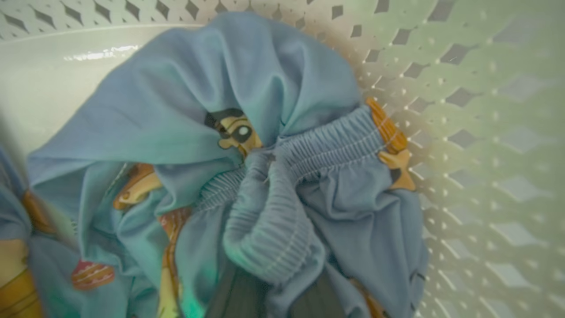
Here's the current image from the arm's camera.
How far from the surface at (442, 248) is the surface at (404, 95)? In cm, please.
9.6
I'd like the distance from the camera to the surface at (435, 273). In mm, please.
133
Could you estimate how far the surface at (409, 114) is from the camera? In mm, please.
121
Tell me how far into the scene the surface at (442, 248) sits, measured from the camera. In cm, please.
12.9
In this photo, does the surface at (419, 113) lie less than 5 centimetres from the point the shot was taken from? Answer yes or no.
No
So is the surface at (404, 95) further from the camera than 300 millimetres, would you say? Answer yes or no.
No
